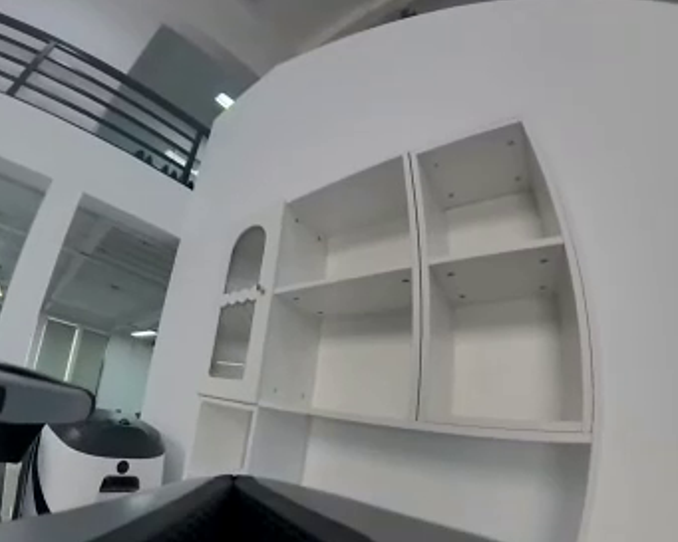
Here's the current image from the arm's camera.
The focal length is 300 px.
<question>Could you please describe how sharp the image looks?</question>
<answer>Slightly soft and grainy</answer>
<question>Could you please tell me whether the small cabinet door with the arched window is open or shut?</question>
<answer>The door with the arched window is shut.</answer>
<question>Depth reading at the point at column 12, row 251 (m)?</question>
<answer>~2.33 meters</answer>
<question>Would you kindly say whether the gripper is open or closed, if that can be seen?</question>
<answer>It isn't clear from this view, as only dark parts are visible at the bottom edge and no distinct fingers can be made out.</answer>
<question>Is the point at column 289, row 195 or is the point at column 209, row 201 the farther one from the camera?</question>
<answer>The point at column 209, row 201</answer>
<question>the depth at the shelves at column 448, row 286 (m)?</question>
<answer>~0.72 meters</answer>
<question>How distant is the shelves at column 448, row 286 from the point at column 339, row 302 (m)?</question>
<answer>~0.30 meters</answer>
